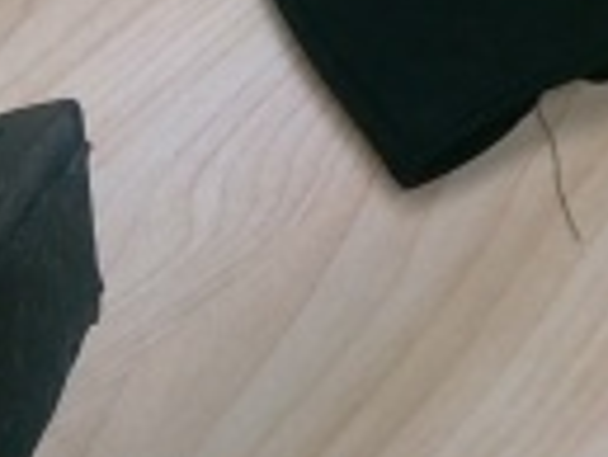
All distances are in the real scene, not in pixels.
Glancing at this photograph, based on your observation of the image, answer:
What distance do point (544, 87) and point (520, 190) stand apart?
2.7 cm

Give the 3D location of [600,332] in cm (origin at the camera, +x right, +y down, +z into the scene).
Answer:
(7.3, 2.5, 24.6)

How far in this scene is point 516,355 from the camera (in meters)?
0.243

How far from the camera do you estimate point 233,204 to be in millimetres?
253

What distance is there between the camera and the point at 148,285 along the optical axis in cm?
24.4

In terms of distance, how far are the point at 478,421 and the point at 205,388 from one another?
6.3 centimetres

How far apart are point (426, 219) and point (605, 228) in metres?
0.047

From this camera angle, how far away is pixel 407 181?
0.825 ft

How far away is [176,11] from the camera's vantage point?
27.4 cm

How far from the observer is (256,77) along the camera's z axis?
0.268 metres

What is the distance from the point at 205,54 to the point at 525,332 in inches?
4.29

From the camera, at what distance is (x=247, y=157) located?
0.259 meters

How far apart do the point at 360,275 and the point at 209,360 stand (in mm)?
41

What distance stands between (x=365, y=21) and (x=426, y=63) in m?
0.019

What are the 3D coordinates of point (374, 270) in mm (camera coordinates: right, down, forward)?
(18, 10, 249)

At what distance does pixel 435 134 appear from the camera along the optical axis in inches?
9.79

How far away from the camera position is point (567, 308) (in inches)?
9.77

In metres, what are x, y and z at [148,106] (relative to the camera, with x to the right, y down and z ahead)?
(-0.039, -0.031, 0.263)
